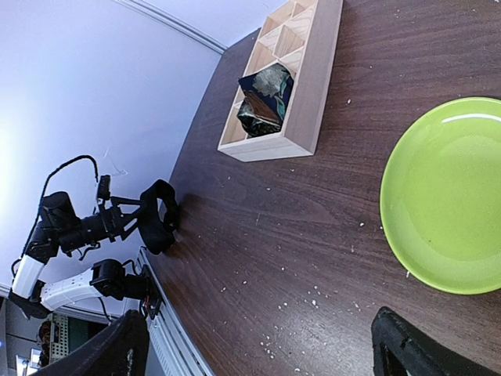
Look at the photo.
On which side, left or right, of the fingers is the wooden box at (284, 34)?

right

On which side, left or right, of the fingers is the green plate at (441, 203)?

right

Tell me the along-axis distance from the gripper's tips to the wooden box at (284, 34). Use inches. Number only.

15.5

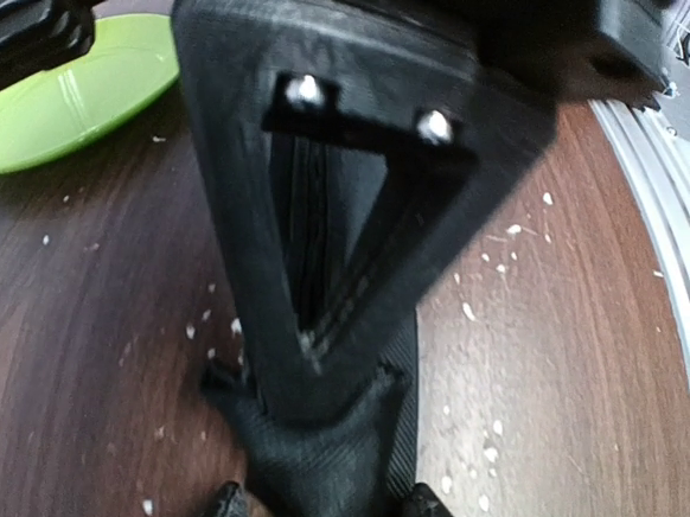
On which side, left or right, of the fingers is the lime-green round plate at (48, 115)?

left

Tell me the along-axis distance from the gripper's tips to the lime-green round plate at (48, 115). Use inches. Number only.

5.2

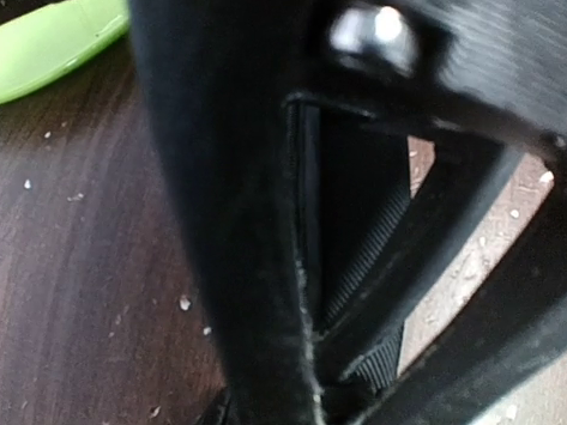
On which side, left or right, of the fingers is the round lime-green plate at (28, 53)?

left

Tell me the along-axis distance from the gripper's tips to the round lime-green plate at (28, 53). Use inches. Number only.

4.1

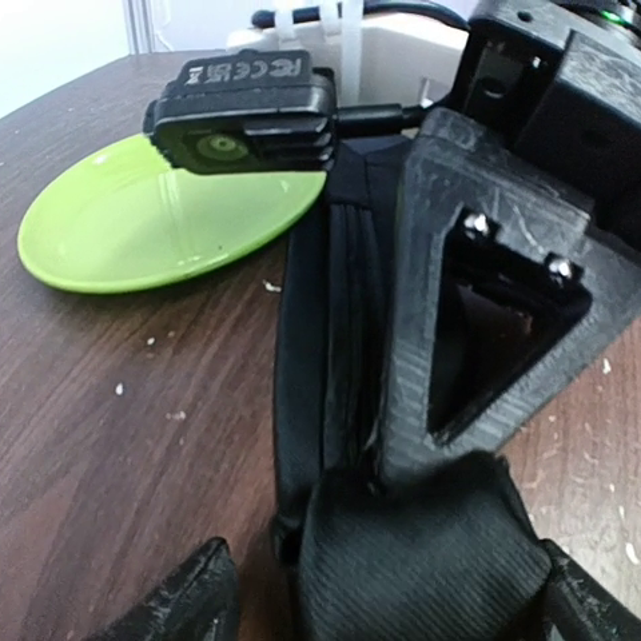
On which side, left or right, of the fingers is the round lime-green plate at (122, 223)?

left

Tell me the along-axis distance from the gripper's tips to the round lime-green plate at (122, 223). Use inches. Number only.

5.1

